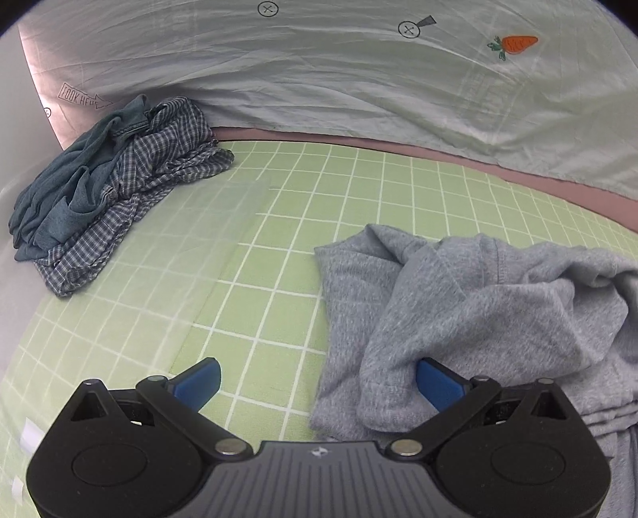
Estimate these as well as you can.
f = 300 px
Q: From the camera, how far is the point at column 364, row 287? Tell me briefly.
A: The point at column 364, row 287 sits about 217 millimetres away.
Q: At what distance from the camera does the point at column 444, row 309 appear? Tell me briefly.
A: Maybe 141 millimetres.
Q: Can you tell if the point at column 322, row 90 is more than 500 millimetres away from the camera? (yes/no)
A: no
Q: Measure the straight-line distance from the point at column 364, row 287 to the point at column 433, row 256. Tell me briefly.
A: That's roughly 65 millimetres.
